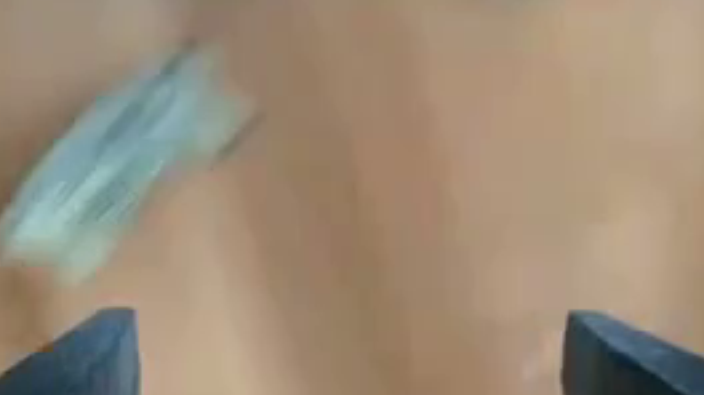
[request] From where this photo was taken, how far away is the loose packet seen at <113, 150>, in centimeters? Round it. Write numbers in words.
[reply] nineteen centimetres
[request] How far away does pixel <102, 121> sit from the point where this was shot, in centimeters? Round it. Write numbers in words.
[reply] nineteen centimetres
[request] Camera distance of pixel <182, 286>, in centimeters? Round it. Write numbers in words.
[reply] twenty centimetres
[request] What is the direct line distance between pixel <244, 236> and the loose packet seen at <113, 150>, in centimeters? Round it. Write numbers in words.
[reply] four centimetres
